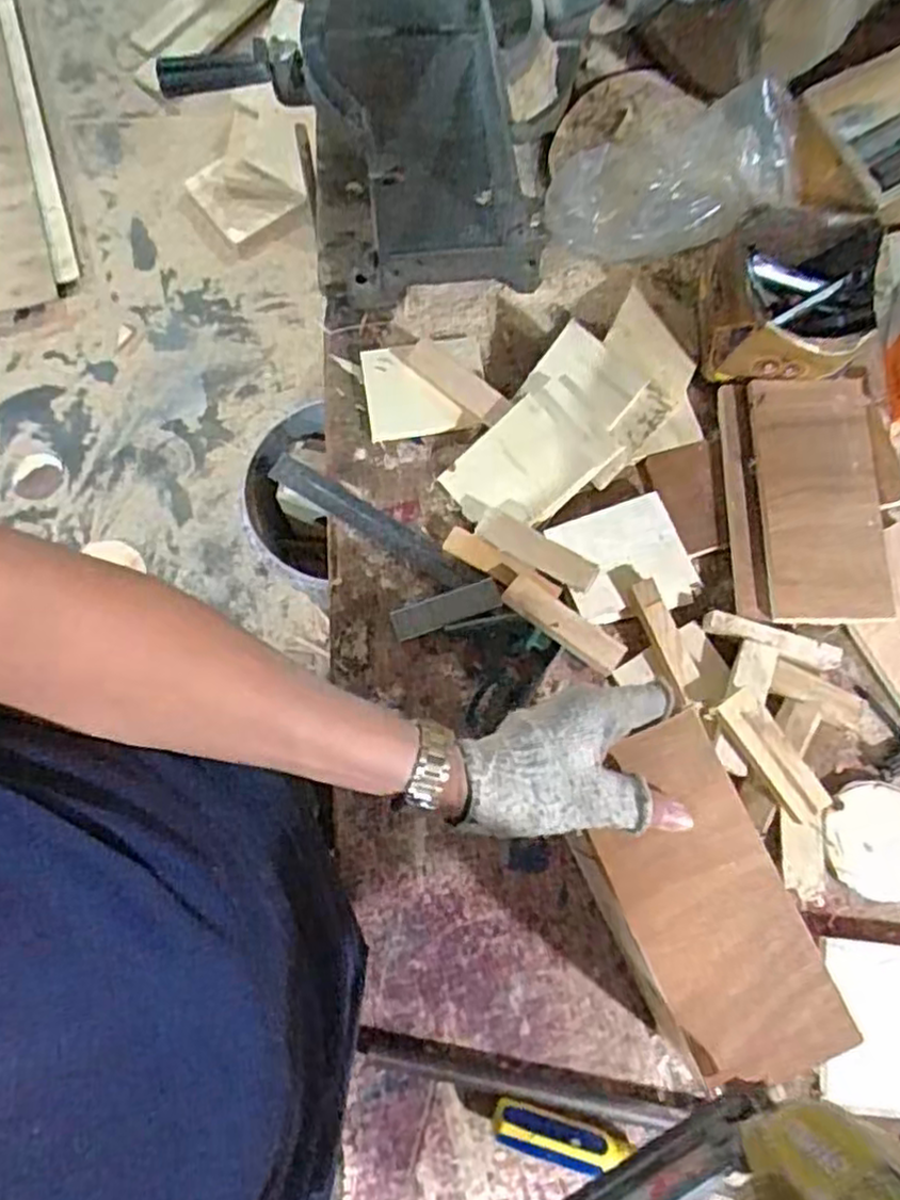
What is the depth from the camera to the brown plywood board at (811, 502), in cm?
59.2
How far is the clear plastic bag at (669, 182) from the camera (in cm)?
61.7
